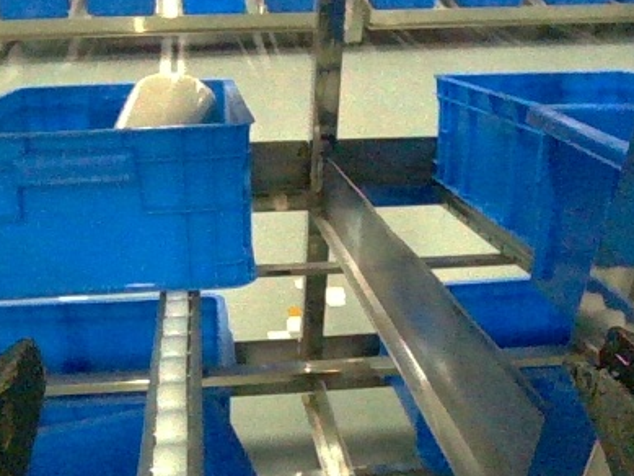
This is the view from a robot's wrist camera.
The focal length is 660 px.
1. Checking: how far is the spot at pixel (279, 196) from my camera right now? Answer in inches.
About 39.8 inches
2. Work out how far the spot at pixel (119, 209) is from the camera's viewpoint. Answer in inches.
About 23.1 inches
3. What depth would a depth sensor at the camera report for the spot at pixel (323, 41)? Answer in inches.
About 37.3 inches
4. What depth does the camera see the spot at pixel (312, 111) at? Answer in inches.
About 39.5 inches
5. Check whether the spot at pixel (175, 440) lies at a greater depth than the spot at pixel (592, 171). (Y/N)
N
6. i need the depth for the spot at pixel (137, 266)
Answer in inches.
About 24.1 inches
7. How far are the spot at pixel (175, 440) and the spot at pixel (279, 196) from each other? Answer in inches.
About 23.6 inches
